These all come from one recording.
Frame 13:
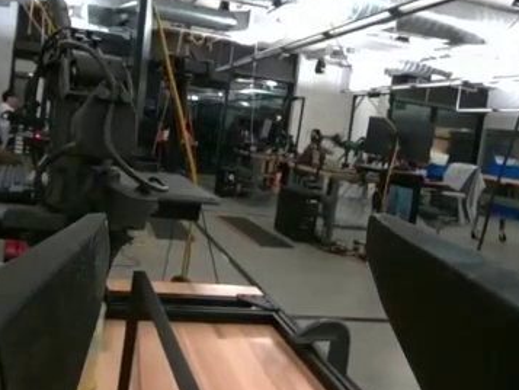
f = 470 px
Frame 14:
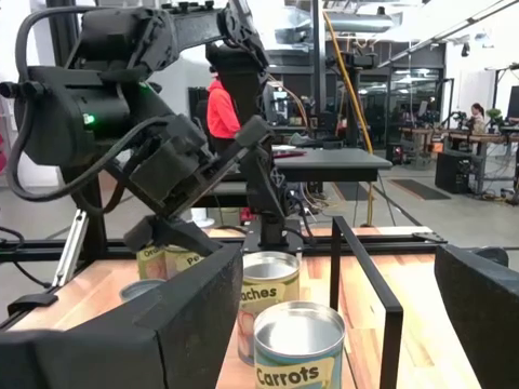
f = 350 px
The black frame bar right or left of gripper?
Right.

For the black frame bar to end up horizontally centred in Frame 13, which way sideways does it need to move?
Right.

